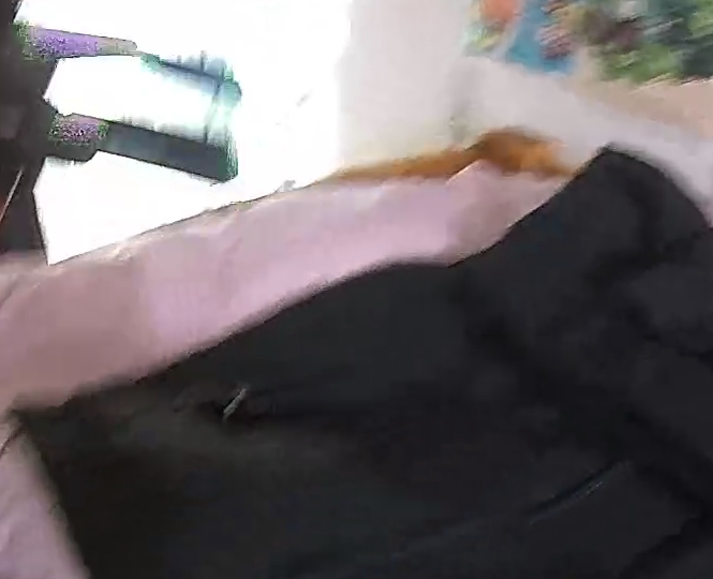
distance camera to the point at [188, 321]: 0.471 m
depth at the point at [465, 193]: 0.655 m
the point at [538, 112] distance from lens: 0.937 m
